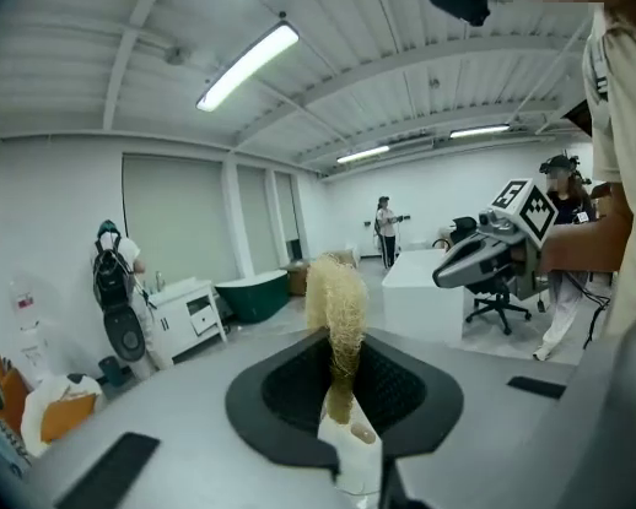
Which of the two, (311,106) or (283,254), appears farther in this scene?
(283,254)

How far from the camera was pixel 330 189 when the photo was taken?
5.28 metres

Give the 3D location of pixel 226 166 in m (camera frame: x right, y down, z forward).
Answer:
(-1.586, -1.465, 2.791)

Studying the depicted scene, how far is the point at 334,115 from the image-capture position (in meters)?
2.43

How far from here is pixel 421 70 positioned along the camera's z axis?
4.482ft

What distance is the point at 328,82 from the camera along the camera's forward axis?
1606 millimetres

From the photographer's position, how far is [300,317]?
2.64m

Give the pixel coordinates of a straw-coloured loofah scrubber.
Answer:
(337, 299)

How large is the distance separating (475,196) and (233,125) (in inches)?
204.07

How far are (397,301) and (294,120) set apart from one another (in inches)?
113.83

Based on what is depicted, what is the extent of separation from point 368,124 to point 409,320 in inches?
126.70

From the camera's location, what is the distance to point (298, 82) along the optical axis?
1614 millimetres

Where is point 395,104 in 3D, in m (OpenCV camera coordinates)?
(1.177, -2.310, 2.160)

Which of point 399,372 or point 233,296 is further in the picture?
point 233,296

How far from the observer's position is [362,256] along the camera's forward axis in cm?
533.2

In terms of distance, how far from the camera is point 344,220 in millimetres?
5315

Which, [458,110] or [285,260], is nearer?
[458,110]

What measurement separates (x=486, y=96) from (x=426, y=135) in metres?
1.52
